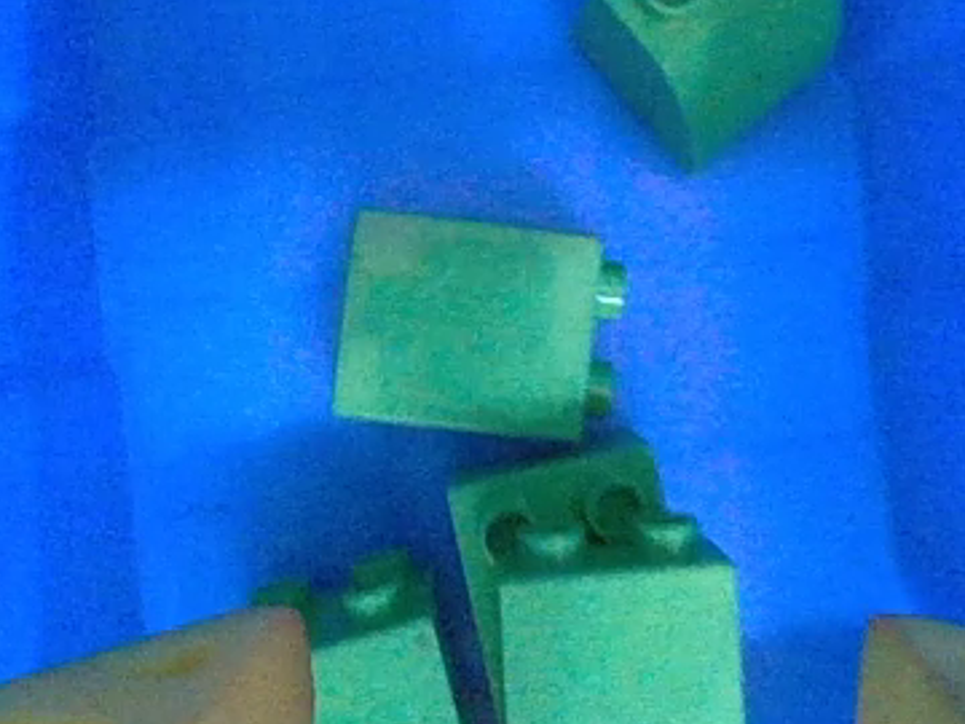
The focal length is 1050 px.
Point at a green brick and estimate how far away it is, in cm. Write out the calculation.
Pixel: (470, 315)
Endpoints: (343, 311), (591, 340)
Size in pixels = √((591 - 343)² + (340 - 311)²) = 250 px
Real size ≈ 3.7 cm
Depth = focal length × real size / size in pixels = 1050 × 3.7 / 250 = 15.5 cm
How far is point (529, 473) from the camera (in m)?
0.154
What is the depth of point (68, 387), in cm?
14.9
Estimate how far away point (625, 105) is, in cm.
17.5
